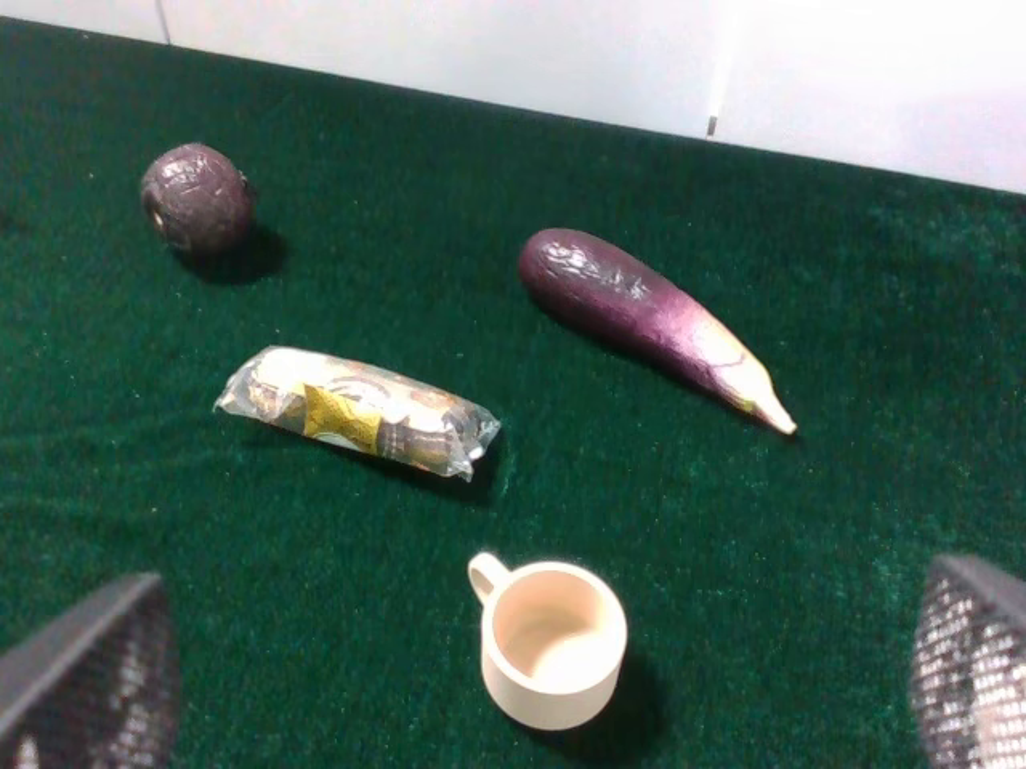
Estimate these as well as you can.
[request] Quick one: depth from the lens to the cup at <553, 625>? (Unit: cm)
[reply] 40.6
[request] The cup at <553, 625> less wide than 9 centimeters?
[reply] Yes
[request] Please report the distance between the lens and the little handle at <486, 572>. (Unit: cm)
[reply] 39.4
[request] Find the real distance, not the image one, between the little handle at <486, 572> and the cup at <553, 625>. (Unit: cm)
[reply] 3.8
